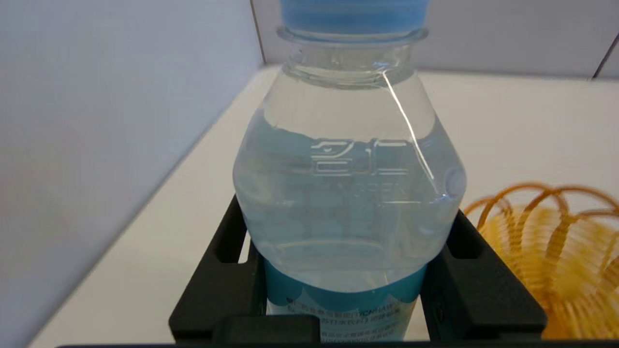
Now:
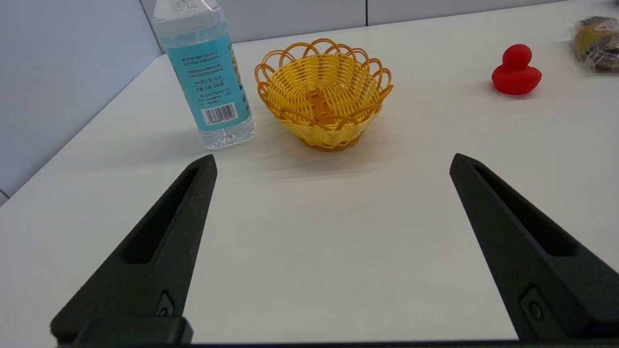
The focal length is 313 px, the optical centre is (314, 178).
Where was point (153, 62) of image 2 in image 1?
[252, 79]
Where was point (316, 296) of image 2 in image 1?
out of view
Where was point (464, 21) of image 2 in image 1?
out of view
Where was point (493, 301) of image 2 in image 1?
out of view
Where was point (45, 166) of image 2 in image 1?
[72, 296]
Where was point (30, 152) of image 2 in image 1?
[52, 276]
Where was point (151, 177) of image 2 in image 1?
out of view
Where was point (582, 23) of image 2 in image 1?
out of view
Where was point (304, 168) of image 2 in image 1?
out of view
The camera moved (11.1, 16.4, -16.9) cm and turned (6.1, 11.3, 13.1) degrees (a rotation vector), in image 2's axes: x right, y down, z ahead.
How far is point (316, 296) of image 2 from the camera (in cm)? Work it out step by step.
Match in image 1: out of view, so can't triangulate
Depth: about 19.0 cm
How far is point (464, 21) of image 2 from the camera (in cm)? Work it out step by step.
Match in image 1: out of view, so can't triangulate
Depth: about 54.1 cm
